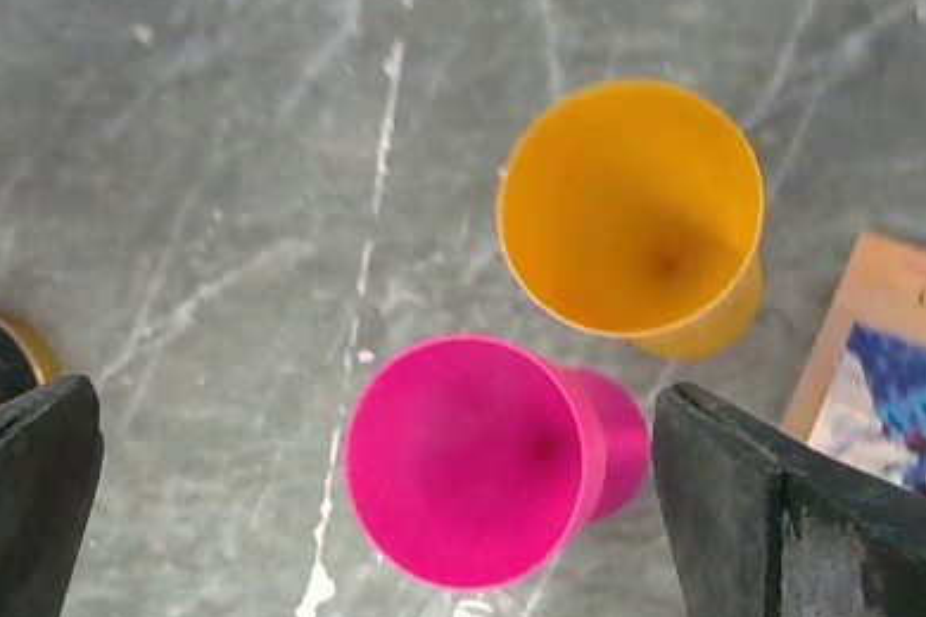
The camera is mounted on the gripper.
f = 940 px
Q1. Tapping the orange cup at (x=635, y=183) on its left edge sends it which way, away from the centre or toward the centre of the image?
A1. Away from the centre.

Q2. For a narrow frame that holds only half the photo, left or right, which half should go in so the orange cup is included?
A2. Right.

